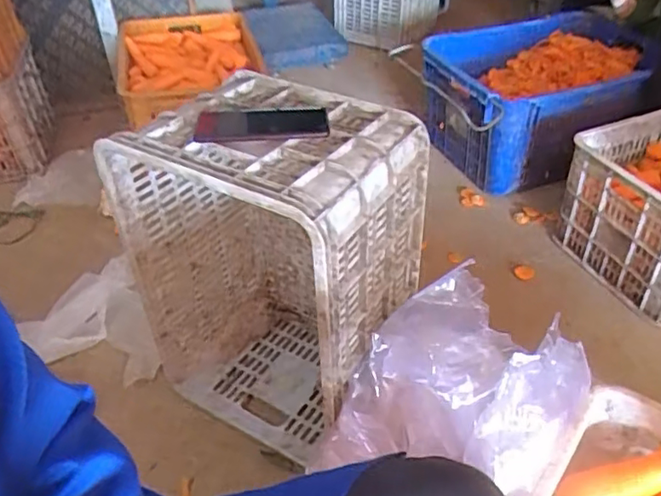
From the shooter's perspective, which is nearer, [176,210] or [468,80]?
[176,210]

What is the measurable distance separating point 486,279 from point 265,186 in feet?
2.379

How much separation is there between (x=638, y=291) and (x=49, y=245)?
1.348 metres

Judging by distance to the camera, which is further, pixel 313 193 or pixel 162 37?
pixel 162 37

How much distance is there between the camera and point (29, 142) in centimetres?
159.5

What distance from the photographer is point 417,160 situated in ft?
2.487

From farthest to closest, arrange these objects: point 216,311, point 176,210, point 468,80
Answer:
1. point 468,80
2. point 216,311
3. point 176,210

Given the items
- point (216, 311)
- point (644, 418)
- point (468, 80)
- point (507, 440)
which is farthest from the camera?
point (468, 80)

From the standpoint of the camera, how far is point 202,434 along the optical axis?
3.279ft

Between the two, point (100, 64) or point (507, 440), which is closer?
point (507, 440)

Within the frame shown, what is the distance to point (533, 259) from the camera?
1317 millimetres

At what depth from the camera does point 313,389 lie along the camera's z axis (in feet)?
3.323

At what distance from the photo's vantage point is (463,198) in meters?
1.407

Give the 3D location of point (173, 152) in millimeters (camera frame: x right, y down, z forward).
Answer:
(-189, -115, 728)

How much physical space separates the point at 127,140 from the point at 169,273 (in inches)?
10.87

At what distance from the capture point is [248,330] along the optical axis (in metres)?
1.122

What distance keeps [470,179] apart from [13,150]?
115.9cm

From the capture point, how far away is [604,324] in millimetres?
1184

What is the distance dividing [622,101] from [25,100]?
1.524 metres

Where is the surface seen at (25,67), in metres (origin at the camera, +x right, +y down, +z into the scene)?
(-0.860, -0.509, 1.733)

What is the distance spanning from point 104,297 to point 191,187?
473mm

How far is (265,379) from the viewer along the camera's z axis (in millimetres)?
1044

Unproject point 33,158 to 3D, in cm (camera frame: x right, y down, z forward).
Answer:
(-77.4, -23.3, 160.2)
